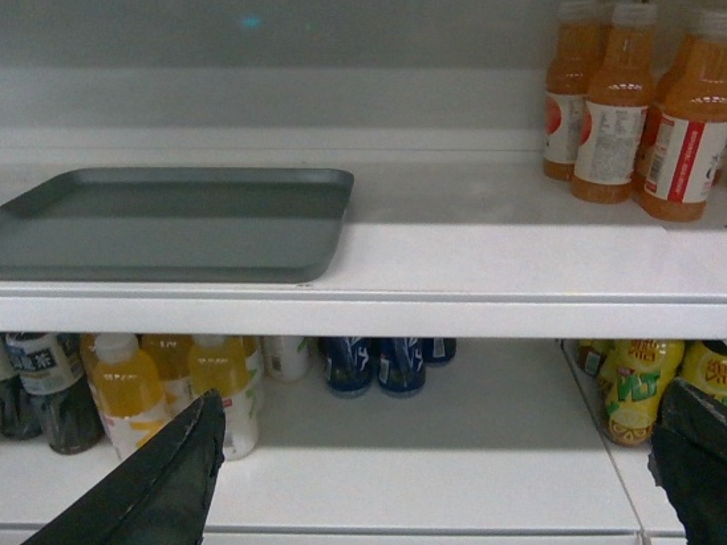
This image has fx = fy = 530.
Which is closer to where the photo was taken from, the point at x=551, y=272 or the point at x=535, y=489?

The point at x=551, y=272

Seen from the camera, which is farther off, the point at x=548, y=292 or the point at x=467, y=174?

The point at x=467, y=174

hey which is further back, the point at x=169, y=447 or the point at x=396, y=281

The point at x=396, y=281

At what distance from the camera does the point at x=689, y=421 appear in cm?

About 8.6 cm

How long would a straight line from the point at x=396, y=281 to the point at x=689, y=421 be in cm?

About 35.4 cm

